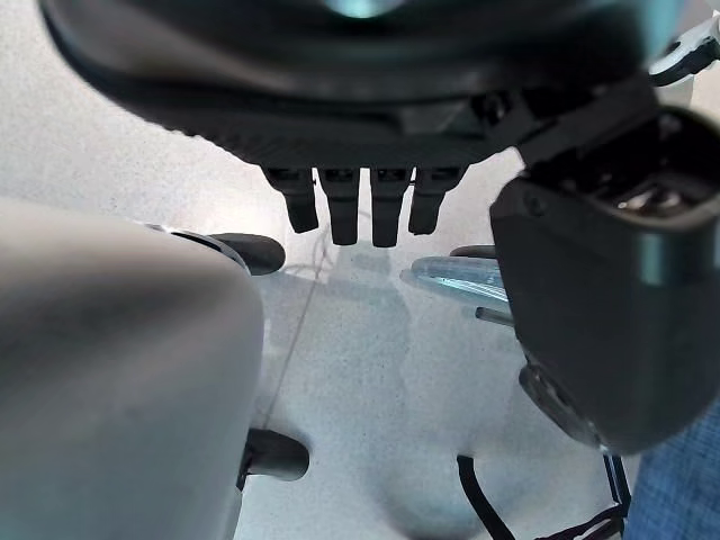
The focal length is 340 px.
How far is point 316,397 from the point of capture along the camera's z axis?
0.591 m

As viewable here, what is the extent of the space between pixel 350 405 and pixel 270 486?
19.0cm

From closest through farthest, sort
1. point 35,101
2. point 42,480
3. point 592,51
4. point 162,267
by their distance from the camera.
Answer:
point 592,51 < point 42,480 < point 162,267 < point 35,101

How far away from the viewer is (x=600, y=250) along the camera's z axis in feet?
0.170

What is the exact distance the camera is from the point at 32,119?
507 millimetres

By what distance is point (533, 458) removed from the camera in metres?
0.616

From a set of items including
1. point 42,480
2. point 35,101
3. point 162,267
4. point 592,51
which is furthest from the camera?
point 35,101

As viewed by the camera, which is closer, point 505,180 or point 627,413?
point 627,413

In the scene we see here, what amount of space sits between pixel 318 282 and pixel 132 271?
46.1 cm

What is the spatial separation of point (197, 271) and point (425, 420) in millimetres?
546

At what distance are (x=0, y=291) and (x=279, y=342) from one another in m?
0.505

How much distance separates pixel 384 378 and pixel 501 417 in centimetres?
22.4

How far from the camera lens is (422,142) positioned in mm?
62

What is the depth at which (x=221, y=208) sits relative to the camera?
0.549 m

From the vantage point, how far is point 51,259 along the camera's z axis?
10.7 centimetres

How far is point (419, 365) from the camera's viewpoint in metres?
0.600

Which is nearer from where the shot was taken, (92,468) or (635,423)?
(635,423)

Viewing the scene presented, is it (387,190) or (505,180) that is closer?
(387,190)

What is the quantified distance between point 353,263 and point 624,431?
0.531m

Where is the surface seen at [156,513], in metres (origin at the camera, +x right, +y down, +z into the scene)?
(-0.073, 0.077, 0.112)

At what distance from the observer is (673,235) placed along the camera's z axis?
4.4cm

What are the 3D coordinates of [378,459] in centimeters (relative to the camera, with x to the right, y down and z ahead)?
(0.4, 31.3, 59.5)

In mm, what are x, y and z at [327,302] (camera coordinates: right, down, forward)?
(-83, 37, 584)
